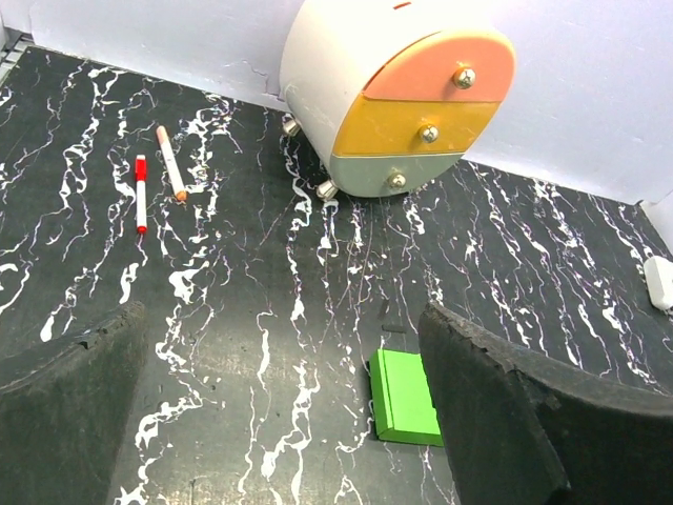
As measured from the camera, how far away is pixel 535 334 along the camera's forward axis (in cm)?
61.1

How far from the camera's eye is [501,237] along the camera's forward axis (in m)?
0.71

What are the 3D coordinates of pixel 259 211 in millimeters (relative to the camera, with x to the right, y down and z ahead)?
(-96, -50, 556)

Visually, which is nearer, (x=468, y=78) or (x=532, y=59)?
(x=468, y=78)

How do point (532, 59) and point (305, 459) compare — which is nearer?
point (305, 459)

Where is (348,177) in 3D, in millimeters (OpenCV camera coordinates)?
(13, -91, 560)

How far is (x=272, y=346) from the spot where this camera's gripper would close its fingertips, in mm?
315

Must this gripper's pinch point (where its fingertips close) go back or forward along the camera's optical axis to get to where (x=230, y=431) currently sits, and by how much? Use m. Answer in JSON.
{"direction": "forward", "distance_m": 0.237}

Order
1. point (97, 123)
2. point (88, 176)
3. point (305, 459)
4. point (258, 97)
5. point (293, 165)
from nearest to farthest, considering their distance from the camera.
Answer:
1. point (305, 459)
2. point (88, 176)
3. point (97, 123)
4. point (293, 165)
5. point (258, 97)

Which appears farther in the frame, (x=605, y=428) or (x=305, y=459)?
(x=305, y=459)

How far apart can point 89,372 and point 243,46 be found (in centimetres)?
63.0

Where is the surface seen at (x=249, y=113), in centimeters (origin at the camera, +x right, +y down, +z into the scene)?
(-13.1, -20.8, 67.1)

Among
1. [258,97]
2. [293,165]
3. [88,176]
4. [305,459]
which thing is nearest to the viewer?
[305,459]

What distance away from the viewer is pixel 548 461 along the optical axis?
0.08 m

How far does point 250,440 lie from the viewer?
1.273ft

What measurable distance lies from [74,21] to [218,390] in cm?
53.6

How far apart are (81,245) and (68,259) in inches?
0.78

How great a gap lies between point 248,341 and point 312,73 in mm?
313

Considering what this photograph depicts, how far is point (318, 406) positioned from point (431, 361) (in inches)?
12.45

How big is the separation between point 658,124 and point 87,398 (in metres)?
0.97

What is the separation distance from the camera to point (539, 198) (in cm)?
82.9

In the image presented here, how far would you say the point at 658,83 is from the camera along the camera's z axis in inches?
29.77

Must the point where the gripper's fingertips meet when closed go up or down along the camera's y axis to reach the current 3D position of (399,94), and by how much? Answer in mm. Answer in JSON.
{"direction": "up", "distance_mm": 185}

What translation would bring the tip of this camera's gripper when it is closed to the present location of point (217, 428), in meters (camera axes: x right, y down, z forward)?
(-0.085, 0.133, 0.234)

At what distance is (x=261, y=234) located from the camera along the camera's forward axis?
0.54 m

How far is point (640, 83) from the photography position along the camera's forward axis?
0.75 metres

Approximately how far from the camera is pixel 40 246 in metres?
0.42
